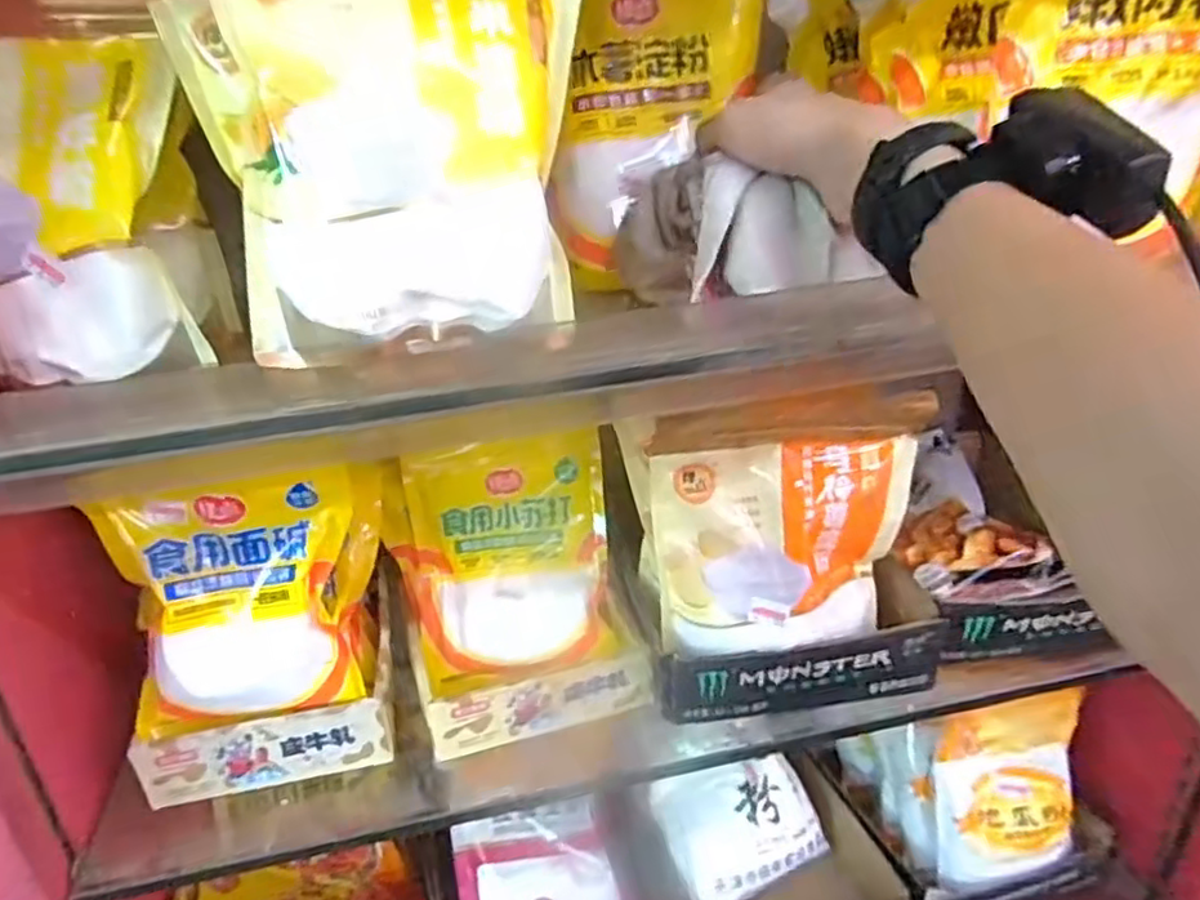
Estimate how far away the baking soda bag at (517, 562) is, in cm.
55.9
